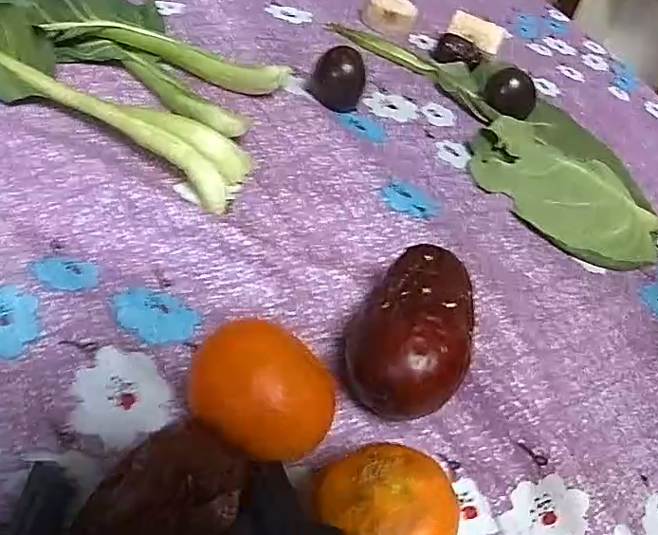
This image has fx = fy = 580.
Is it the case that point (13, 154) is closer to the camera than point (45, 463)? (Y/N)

N

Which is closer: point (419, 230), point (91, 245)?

Point (91, 245)

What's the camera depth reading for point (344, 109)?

Roughly 23.9 cm

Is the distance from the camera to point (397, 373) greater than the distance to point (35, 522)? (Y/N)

Y

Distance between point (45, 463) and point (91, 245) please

Roughly 6.6 cm

